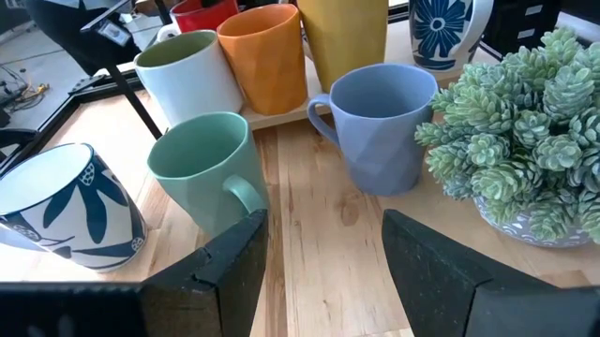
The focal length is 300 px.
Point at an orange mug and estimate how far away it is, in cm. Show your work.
Pixel: (265, 65)
Endpoints: (232, 68), (303, 53)
Span in the image = sqrt((303 - 232)^2 + (68 - 53)^2) = 73 px
Actual span: about 7.7 cm
Distance = focal length * actual span / span in the image = 300 * 7.7 / 73 = 31.6 cm
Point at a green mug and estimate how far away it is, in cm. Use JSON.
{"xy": [202, 159], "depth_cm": 29.7}
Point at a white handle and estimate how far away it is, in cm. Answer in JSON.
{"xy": [473, 34], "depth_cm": 29.3}
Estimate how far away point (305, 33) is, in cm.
32.7
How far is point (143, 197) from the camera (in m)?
0.370
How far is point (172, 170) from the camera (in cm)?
27.1
